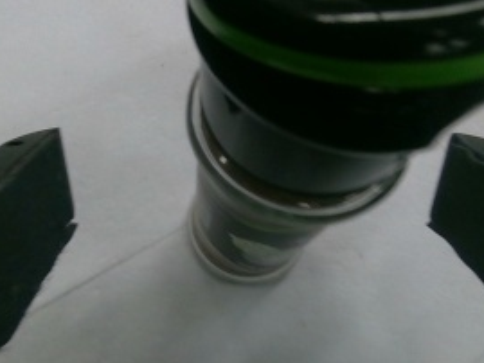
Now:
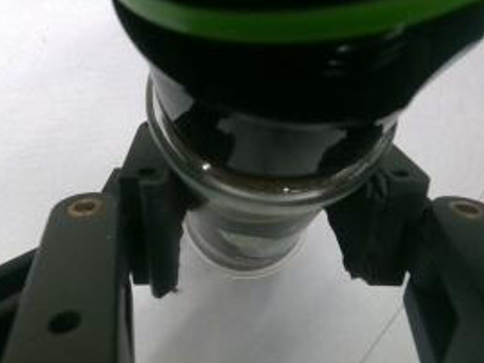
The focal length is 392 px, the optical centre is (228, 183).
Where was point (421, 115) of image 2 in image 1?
out of view
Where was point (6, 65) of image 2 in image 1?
out of view
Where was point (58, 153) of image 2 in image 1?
out of view
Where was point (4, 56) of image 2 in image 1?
out of view
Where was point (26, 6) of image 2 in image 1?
out of view
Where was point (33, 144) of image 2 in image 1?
out of view
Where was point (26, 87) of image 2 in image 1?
out of view
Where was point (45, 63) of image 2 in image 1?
out of view
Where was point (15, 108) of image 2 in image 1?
out of view
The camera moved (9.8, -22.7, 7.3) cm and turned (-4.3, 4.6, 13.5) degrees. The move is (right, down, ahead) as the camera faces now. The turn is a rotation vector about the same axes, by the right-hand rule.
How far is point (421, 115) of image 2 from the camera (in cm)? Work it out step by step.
Same point in image 1: out of view, so can't triangulate
Estimated depth ≈ 18.2 cm
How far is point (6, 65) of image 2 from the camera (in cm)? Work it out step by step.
Same point in image 1: out of view, so can't triangulate
Estimated depth ≈ 17.5 cm
